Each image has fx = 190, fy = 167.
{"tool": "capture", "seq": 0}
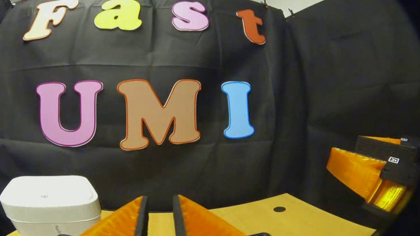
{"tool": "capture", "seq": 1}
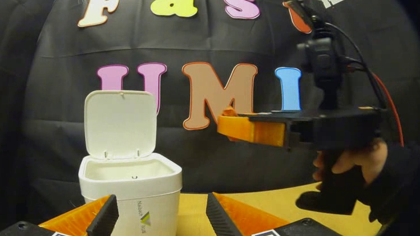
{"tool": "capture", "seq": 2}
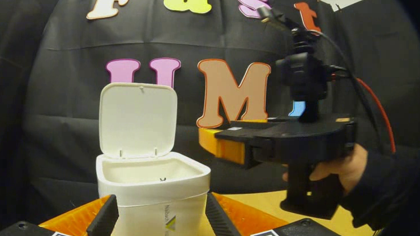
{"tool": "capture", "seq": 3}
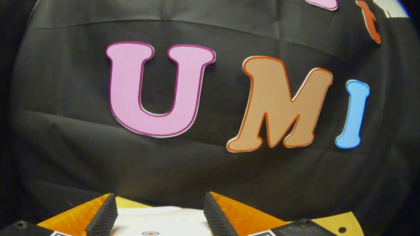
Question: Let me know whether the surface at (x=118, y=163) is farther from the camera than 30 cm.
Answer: yes

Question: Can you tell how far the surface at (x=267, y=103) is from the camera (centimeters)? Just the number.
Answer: 47.1

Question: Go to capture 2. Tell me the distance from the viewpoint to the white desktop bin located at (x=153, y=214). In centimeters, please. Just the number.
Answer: 24.1

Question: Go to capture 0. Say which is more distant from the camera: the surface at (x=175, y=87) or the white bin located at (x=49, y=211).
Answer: surface at (x=175, y=87)

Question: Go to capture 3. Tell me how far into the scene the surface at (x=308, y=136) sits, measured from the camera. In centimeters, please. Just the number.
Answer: 52.6

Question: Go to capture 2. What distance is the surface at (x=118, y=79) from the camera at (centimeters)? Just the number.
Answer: 65.1

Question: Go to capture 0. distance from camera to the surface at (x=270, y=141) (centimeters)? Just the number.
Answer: 81.2

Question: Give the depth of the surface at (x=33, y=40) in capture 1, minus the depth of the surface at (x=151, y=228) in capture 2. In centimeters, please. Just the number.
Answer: 25.7

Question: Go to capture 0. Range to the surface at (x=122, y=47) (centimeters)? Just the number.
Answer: 62.6

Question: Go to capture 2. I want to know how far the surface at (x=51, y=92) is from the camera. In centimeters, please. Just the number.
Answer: 56.2

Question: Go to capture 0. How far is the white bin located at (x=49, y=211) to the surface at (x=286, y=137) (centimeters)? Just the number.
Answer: 91.7

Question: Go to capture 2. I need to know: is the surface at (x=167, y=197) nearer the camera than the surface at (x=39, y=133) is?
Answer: yes

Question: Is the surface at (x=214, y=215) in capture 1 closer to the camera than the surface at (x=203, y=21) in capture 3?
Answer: yes

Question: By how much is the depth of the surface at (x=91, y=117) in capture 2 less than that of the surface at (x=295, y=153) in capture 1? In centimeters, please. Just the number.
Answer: 15.2

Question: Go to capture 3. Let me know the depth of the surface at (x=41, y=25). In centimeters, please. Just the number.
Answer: 35.4

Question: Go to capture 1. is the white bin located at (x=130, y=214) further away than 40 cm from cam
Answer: no

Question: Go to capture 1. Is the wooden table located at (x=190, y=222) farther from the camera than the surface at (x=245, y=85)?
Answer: no

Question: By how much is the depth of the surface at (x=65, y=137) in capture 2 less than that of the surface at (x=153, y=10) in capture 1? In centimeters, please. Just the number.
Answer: 9.8

